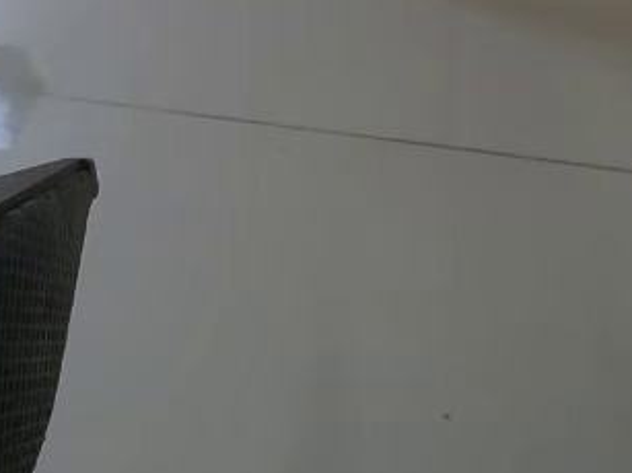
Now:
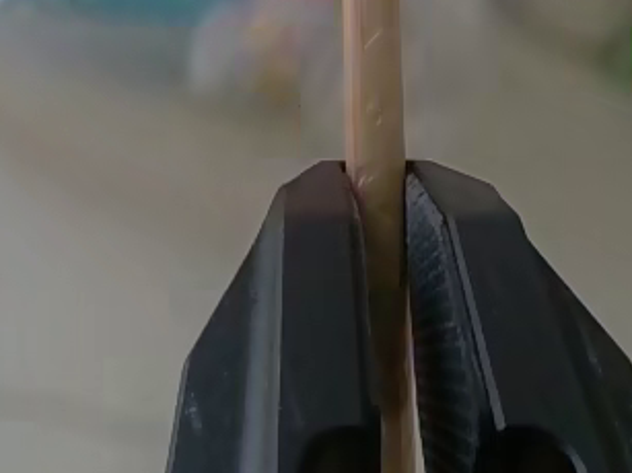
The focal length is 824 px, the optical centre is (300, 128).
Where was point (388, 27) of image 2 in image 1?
moved
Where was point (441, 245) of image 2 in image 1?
on the gripper
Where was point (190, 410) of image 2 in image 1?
on the gripper
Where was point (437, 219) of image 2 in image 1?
on the gripper
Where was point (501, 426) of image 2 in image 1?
on the gripper
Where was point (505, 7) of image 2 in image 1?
out of view
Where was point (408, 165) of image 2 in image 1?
on the gripper
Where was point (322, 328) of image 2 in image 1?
on the gripper
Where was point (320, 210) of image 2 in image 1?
on the gripper
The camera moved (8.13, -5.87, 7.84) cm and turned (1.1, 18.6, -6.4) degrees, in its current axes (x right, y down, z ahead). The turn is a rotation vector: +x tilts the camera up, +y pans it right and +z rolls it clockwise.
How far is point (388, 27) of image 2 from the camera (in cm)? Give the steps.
Same point in image 1: it moved, so can't triangulate
Estimated depth: about 10.2 cm
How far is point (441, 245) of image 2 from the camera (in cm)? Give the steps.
Same point in image 1: it moves with the camera, so can't triangulate
Estimated depth: about 7.6 cm
